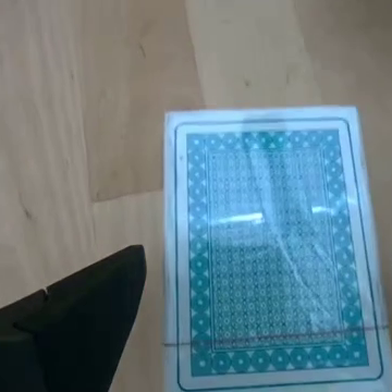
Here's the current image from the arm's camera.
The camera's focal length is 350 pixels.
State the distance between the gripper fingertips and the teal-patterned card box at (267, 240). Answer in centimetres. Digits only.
1.6
